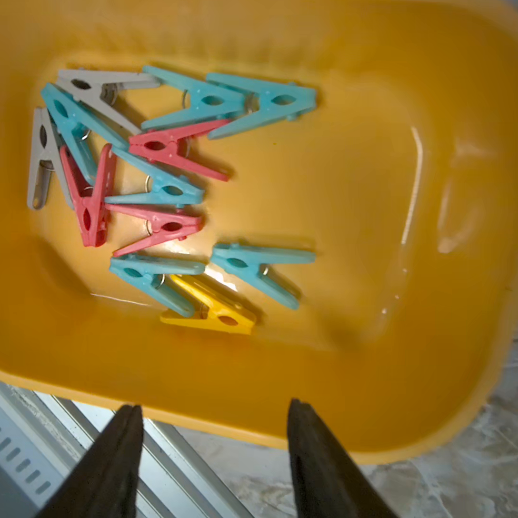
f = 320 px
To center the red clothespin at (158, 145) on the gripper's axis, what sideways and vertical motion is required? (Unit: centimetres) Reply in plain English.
You'd move 3.4 centimetres left and 5.1 centimetres up.
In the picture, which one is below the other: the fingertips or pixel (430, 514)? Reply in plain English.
In the picture, pixel (430, 514) is below the fingertips.
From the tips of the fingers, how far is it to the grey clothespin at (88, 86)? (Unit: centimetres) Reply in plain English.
It measures 16.7 centimetres.
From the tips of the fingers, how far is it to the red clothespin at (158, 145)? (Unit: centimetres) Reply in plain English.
It measures 13.1 centimetres.
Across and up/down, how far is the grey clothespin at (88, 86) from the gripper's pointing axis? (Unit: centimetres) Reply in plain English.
It's 7.2 centimetres left and 7.9 centimetres up.
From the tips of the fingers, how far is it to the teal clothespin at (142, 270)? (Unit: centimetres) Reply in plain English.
It measures 10.6 centimetres.
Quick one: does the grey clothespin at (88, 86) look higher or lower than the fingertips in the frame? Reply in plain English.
The grey clothespin at (88, 86) is higher in the frame.
